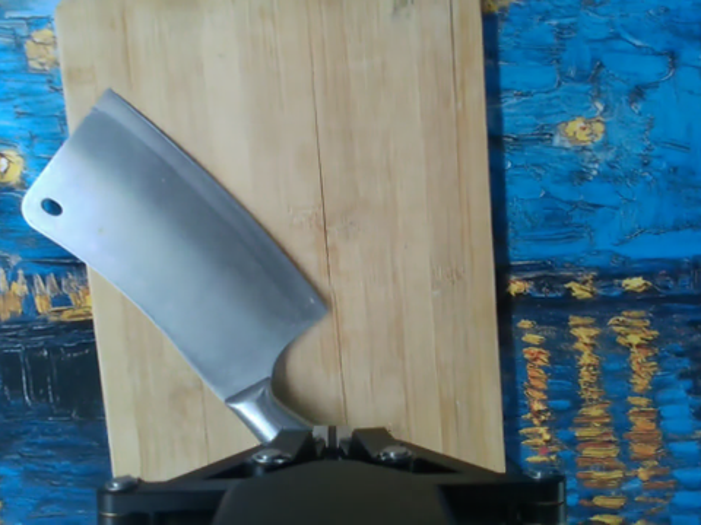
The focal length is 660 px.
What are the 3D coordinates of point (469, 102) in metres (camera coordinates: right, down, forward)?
(0.068, -0.091, 0.375)

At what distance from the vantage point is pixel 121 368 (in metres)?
0.384

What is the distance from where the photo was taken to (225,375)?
0.384m

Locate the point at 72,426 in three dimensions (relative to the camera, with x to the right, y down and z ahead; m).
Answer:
(-0.169, 0.100, 0.402)

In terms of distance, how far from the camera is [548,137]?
1.301ft

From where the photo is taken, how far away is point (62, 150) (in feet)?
1.196

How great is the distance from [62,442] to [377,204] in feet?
0.785

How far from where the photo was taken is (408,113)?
1.225 ft

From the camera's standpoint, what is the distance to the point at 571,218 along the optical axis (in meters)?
0.403

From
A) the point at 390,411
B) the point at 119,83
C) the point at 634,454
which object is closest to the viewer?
the point at 119,83

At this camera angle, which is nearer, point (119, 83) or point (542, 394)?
point (119, 83)

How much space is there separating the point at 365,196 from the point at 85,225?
0.158 metres

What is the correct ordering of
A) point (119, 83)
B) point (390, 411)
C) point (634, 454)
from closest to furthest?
1. point (119, 83)
2. point (390, 411)
3. point (634, 454)

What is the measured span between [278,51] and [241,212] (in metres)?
0.091

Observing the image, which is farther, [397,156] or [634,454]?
[634,454]

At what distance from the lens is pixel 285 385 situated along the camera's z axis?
389 mm

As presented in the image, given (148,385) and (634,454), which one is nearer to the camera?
(148,385)

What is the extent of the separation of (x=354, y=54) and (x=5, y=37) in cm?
19.6

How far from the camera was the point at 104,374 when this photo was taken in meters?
0.385

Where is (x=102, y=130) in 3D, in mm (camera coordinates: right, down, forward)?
(-137, -73, 365)

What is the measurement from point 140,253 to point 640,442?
0.329 meters

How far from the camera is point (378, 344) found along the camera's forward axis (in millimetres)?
390
